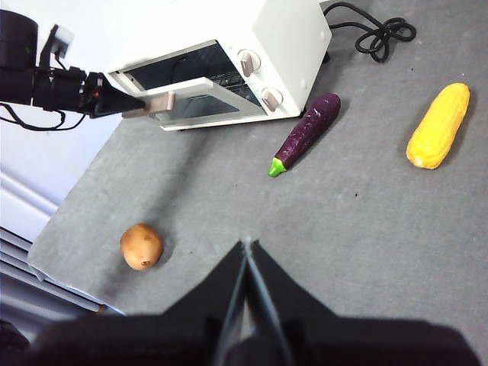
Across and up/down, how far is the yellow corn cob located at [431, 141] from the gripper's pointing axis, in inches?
8.4 right, then 1.2 down
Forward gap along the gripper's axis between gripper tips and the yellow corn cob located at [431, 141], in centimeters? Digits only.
28.1
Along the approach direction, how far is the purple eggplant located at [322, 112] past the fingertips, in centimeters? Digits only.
42.9
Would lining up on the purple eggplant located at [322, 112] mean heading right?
Yes.
